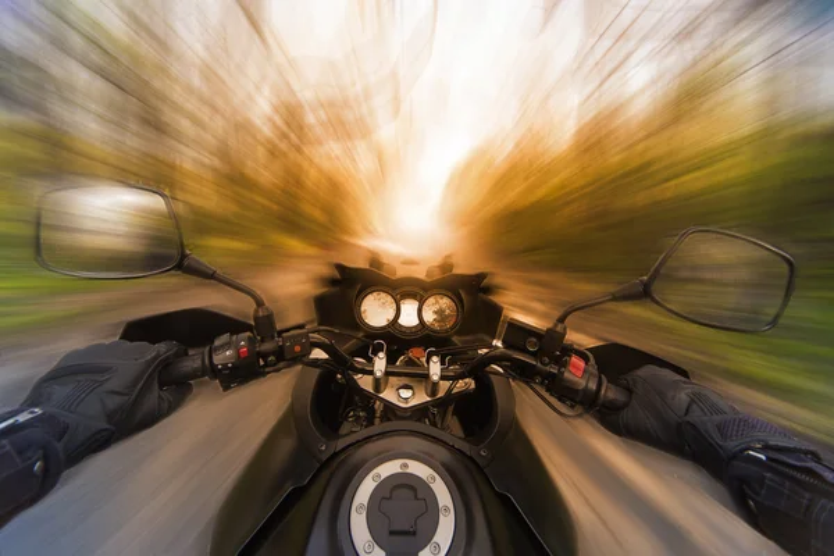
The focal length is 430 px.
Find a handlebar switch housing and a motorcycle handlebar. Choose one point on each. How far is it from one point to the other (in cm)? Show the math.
Handlebar switch housing: pixel (235, 359), depth ~ 51.1 cm
Motorcycle handlebar: pixel (471, 369), depth ~ 55.5 cm
Offset across the image ~ 28.4 cm
Depth offset = 55.5 - 51.1 = 4.4 cm
Total distance = sqrt(offset across the image**2 + depth offset**2) = sqrt(28.4**2 + 4.4**2) = 28.7 cm
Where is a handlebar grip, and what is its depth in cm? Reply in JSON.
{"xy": [184, 370], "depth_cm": 52.7}
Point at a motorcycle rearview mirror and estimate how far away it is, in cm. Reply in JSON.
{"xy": [713, 281], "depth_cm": 53.2}
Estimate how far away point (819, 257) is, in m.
0.461
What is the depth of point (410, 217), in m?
0.635
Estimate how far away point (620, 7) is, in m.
0.524
